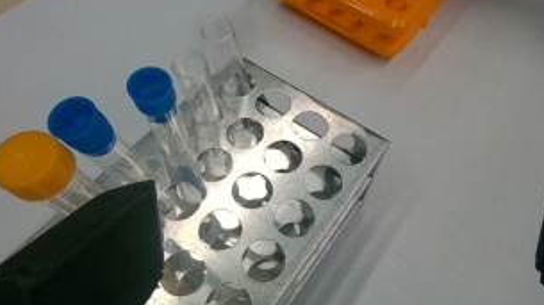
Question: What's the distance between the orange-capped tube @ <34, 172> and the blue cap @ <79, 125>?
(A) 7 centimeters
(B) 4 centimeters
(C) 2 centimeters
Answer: C

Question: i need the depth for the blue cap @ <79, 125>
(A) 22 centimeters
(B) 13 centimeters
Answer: B

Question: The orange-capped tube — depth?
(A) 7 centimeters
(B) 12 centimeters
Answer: B

